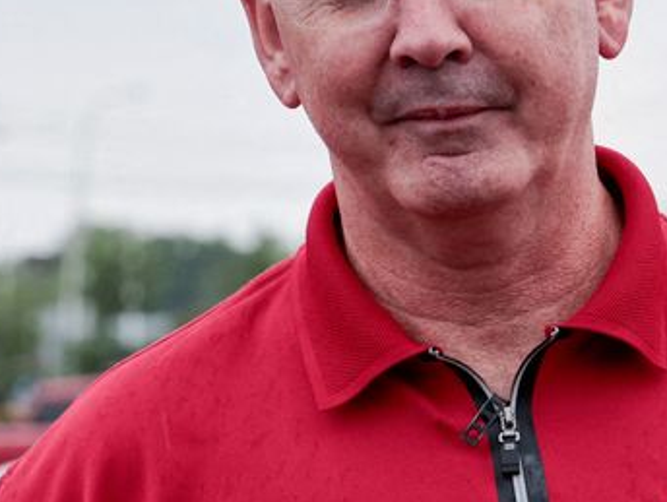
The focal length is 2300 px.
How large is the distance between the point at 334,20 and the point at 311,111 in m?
0.11

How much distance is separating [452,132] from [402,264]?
0.22 metres

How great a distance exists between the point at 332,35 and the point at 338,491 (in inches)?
19.6

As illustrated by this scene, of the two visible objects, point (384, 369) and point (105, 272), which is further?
point (105, 272)

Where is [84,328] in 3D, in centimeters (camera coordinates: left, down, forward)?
(629, 196, 5898)

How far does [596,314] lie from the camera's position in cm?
254

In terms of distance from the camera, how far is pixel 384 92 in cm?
250

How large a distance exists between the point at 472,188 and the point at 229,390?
1.20ft

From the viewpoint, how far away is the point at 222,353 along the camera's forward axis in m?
2.66

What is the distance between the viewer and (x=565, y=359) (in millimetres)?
2541

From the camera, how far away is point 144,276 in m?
56.1

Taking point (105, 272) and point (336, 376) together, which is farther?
point (105, 272)

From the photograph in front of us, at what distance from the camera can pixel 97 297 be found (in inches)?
2174

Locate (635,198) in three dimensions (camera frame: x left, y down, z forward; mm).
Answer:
(-355, -62, 2700)

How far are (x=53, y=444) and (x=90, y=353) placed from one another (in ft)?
167

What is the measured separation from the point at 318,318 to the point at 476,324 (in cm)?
18

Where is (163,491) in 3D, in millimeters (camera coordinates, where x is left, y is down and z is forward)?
(186, 264, 2562)

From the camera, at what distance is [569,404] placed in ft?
8.20

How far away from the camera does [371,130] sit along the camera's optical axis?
2.53 meters

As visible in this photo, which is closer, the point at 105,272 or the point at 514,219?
the point at 514,219

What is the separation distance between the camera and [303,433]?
254 centimetres
